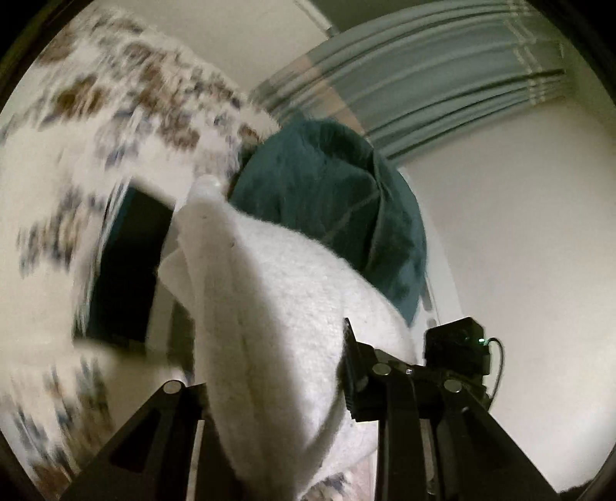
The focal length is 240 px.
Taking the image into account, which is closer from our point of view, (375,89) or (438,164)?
(375,89)

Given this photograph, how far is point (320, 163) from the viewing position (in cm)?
66.2

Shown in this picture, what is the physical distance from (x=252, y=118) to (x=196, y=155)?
16.63 inches

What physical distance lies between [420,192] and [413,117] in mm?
420

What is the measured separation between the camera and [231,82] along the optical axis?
745mm

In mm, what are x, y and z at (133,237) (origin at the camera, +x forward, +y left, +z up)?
(250, 236, 31)

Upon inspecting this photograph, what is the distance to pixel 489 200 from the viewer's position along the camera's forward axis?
2.942 feet

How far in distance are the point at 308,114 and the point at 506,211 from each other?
108.3 centimetres

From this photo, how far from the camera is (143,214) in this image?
0.869ft

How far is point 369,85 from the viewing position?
867 mm

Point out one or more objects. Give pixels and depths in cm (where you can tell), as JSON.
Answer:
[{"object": "teal garment", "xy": [330, 204], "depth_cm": 63.0}, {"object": "small green light", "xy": [482, 341]}, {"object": "white knitted garment", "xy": [285, 308]}, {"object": "floral-patterned cover", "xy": [96, 127]}]

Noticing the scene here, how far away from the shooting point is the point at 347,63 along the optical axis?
761 millimetres

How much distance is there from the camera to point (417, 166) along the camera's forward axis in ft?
4.10

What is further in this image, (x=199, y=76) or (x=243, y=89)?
(x=243, y=89)

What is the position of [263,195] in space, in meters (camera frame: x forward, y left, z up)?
(0.501, 0.102, 0.146)

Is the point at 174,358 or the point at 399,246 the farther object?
the point at 399,246

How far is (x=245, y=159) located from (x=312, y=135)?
223mm

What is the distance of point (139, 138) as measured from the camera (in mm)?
367
